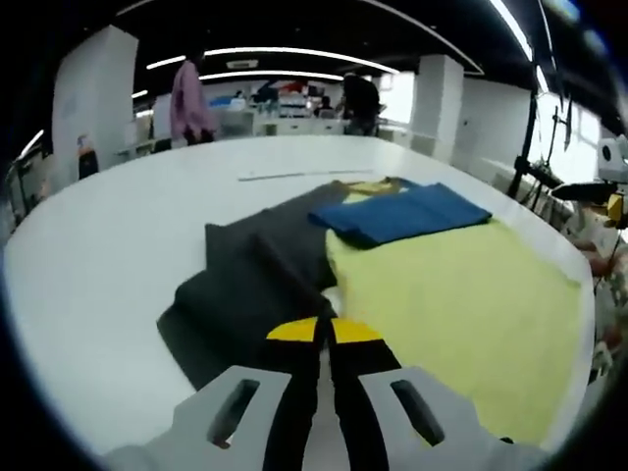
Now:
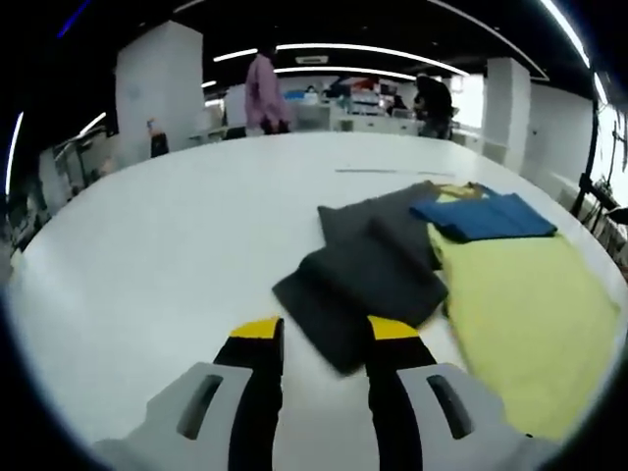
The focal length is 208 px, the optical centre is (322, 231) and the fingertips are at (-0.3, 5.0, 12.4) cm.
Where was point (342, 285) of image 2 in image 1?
[212, 316]
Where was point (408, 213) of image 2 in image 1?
[306, 220]
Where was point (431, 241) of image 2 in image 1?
[327, 252]
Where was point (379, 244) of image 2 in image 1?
[256, 264]
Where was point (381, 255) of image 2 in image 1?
[254, 278]
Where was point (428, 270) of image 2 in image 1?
[308, 291]
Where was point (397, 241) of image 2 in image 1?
[278, 258]
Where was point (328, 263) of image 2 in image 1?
[199, 292]
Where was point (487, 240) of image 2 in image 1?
[400, 241]
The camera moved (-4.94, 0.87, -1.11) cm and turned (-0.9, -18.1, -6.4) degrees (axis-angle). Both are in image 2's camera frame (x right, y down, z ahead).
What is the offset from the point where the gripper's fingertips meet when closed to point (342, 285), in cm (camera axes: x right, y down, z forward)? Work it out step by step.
Same point in image 1: (212, 316)
Lens distortion: too large to triangulate
Depth by eye ≈ 13.1 cm
Right of the camera = (x - centre x) × depth / focal length = (342 - 322) × 13.1 / 208 = 1.3 cm
Down from the camera = (y - centre y) × depth / focal length = (285 - 231) × 13.1 / 208 = 3.4 cm
Offset = (right, down, depth) - fingertips = (1.3, 3.4, 13.1) - (-0.3, 5.0, 12.4) = (1.6, -1.6, 0.7) cm
Between the fingers? maybe
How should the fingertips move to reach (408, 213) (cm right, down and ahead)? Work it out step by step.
Same point in image 1: (306, 220)
Lens distortion: too large to triangulate
Depth by eye ≈ 24.5 cm
Right of the camera ≈ 10.8 cm
Down from the camera ≈ -2.2 cm
Offset = (right, down, depth) - fingertips = (10.8, -2.2, 24.5) - (-0.3, 5.0, 12.4) = (11.1, -7.2, 12.1) cm
Between the fingers? no
